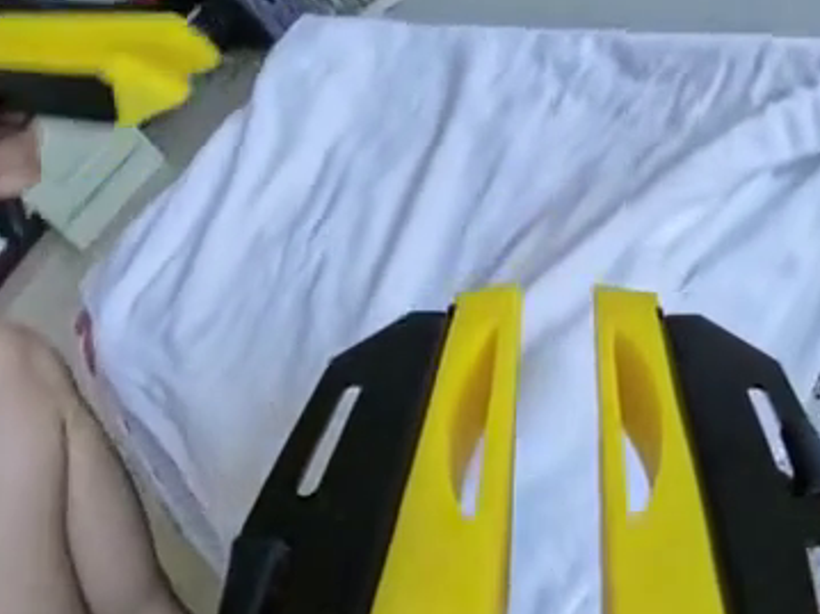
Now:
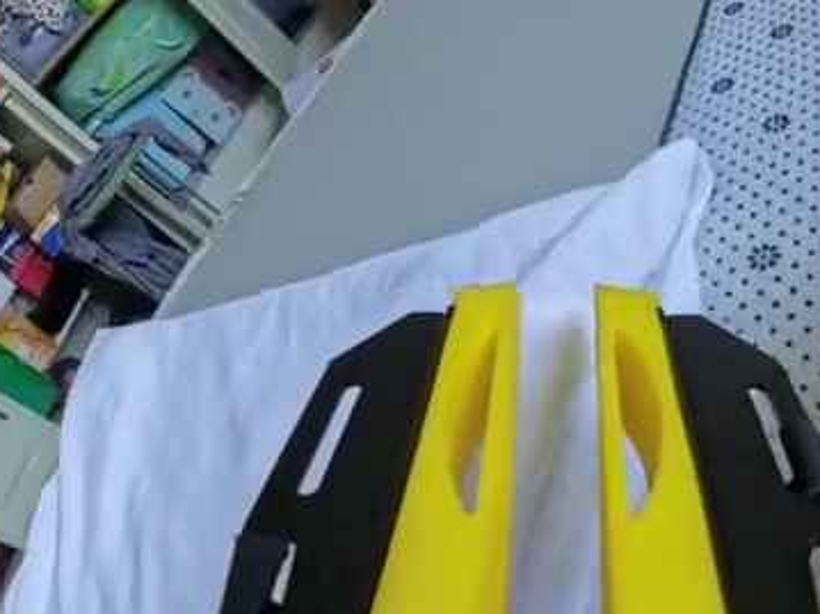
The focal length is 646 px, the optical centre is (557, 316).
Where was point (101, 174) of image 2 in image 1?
out of view
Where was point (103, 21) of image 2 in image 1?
out of view
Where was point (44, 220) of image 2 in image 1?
out of view
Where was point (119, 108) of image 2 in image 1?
out of view
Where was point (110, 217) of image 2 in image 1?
out of view
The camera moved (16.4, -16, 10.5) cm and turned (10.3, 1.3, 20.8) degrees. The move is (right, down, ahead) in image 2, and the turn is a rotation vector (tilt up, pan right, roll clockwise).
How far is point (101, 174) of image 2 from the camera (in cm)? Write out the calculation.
Match in image 1: out of view, so can't triangulate
Depth by eye ≈ 209.0 cm
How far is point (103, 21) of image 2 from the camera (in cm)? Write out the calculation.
Match in image 1: out of view, so can't triangulate
Depth by eye ≈ 259.8 cm
